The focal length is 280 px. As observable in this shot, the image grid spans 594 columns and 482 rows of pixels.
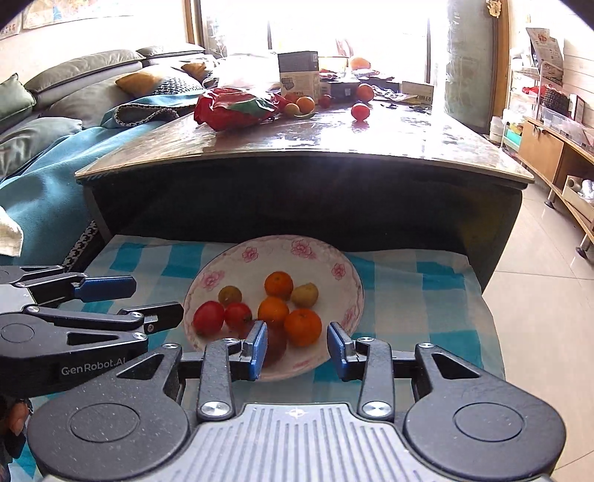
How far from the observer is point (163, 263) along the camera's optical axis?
1.174 ft

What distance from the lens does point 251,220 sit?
337 mm

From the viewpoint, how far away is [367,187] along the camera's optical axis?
0.911ft

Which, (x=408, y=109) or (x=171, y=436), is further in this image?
(x=408, y=109)

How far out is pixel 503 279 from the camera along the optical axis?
662 mm

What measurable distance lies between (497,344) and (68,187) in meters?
0.644

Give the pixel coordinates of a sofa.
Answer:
(56, 111)

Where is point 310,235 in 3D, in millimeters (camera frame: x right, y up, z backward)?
(16, 33, -337)

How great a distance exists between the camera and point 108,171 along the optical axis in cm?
30.4

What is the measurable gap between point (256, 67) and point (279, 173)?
0.689 m

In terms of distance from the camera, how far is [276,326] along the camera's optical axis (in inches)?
9.68

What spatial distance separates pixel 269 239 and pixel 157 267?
169 mm

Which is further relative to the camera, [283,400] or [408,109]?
[408,109]

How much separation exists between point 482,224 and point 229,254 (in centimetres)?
30.9

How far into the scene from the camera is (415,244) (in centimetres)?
32.0

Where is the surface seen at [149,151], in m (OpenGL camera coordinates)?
(-0.212, 0.158, -0.329)

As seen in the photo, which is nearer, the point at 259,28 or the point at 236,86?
the point at 236,86

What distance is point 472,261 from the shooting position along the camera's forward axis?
1.035 ft
